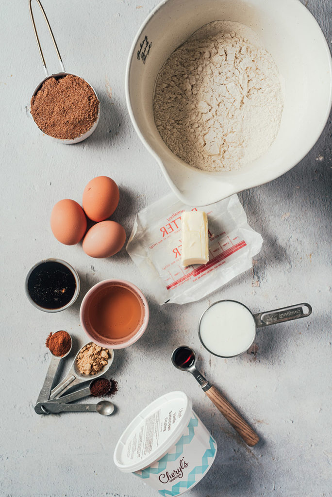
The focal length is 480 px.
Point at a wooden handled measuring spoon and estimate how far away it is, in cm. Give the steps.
Position in the image: (213, 394)
Edge pixels: (175, 349), (255, 443)
Apparent size = √((255 - 175)² + (443 - 349)²) = 123 px
Real size ≈ 15.6 cm
Depth = focal length × real size / apparent size = 480 × 15.6 / 123 = 60.9 cm
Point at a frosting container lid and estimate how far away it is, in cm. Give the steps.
Position in the image: (153, 432)
Edge pixels: (119, 469), (187, 397)
Apparent size = √((187 - 119)² + (469 - 397)²) = 99 px
Real size ≈ 11.6 cm
Depth = focal length × real size / apparent size = 480 × 11.6 / 99 = 56.2 cm
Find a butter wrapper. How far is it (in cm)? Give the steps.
Position in the image: (167, 249)
Edge pixels: (130, 256), (262, 239)
Apparent size = √((262 - 130)² + (256 - 239)²) = 133 px
Real size ≈ 17.1 cm
Depth = focal length × real size / apparent size = 480 × 17.1 / 133 = 61.7 cm
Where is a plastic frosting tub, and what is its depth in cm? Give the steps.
Position in the image: (166, 445)
Edge pixels: (154, 488), (182, 391)
Apparent size = √((182 - 154)² + (488 - 391)²) = 101 px
Real size ≈ 11.4 cm
Depth = focal length × real size / apparent size = 480 × 11.4 / 101 = 54.2 cm
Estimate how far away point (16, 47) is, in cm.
63.2
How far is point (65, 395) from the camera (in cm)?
61.3
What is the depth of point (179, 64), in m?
0.547
